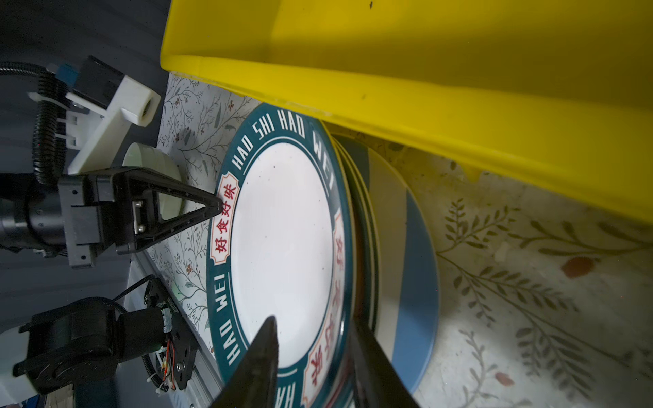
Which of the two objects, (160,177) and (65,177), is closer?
(65,177)

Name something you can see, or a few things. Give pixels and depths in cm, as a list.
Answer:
- blue-white striped plate [406, 247]: 13.3 cm

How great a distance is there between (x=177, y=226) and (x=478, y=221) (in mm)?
241

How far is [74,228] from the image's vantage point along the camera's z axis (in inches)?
6.34

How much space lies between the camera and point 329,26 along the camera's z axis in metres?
0.194

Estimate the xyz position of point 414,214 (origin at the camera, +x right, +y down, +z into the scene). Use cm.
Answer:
(5.7, 0.8, 13.1)

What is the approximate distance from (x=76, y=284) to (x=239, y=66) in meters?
0.708

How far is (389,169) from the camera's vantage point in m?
0.143

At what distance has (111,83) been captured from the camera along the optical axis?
0.176 m

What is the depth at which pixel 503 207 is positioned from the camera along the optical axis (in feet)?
0.387

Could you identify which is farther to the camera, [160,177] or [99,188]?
[160,177]

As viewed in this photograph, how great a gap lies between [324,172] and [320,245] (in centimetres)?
4.7

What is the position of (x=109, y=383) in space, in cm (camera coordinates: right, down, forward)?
(-50.8, 43.0, 56.6)

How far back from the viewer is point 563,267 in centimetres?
10.3

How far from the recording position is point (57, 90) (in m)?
0.183

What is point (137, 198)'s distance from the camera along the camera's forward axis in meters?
0.195

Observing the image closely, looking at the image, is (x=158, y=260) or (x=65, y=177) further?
(x=158, y=260)

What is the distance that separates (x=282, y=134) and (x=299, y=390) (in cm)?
15.3
